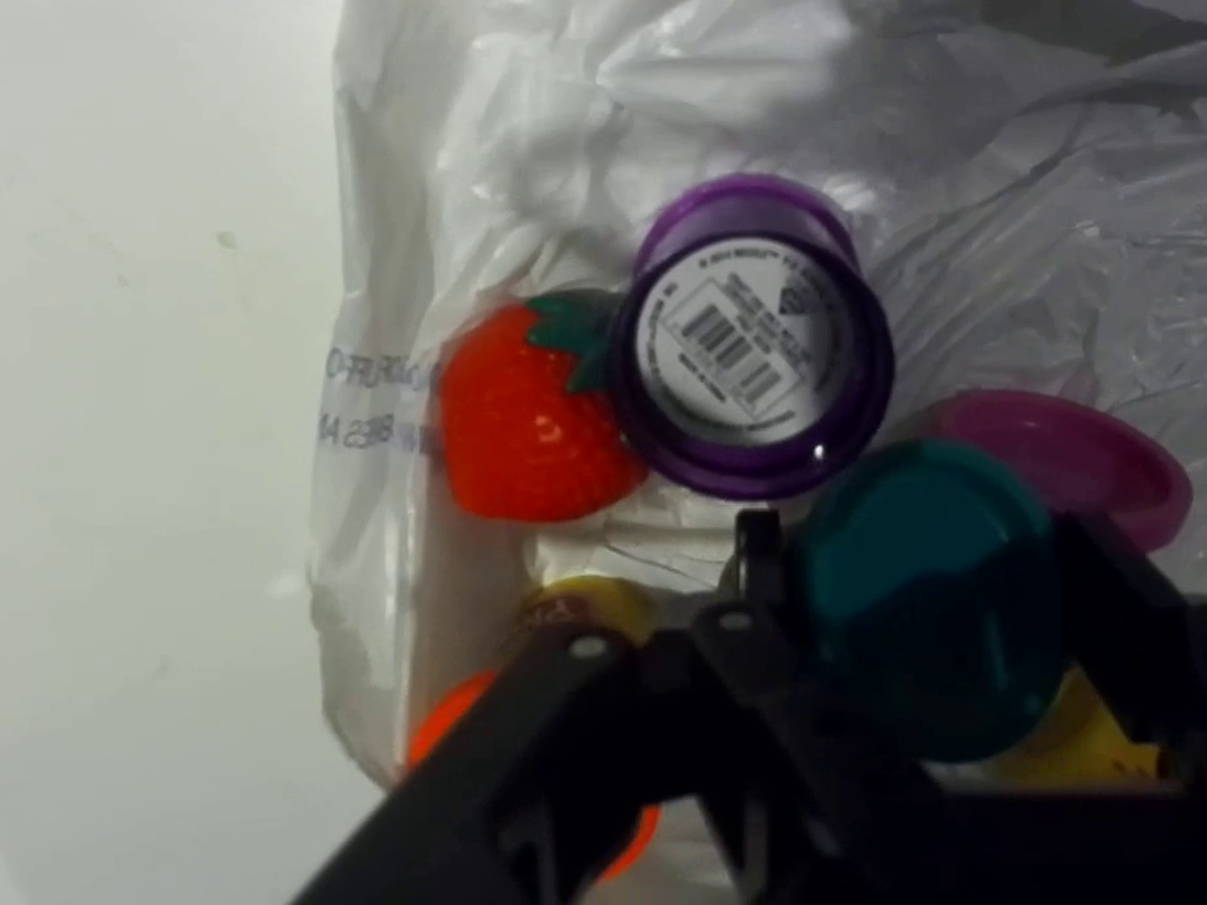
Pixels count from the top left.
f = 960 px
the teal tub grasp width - 4 cm
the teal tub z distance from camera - 15 cm
